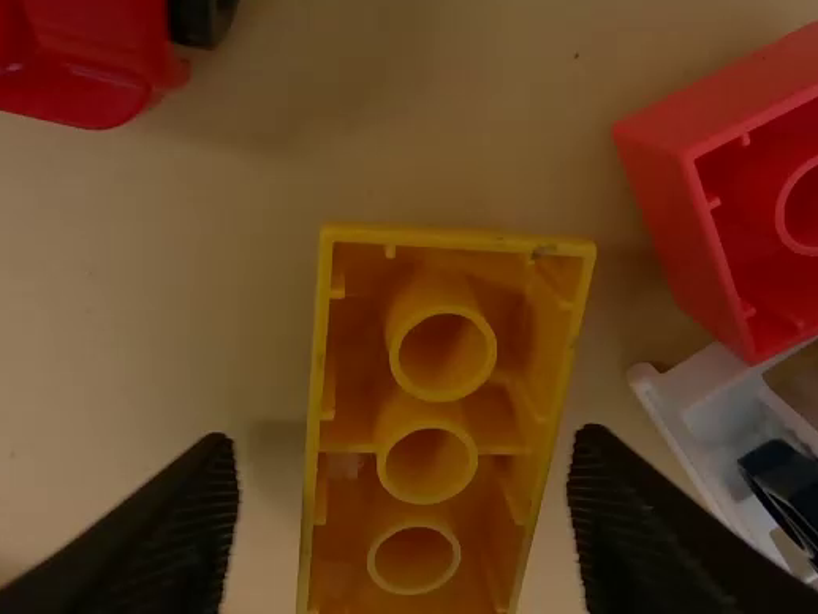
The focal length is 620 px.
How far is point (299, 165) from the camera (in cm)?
8.8
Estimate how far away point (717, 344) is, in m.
0.100
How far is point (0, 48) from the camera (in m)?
0.062
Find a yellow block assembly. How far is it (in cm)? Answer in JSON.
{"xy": [446, 329], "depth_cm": 8.5}
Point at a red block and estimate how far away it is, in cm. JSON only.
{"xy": [760, 166], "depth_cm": 7.4}
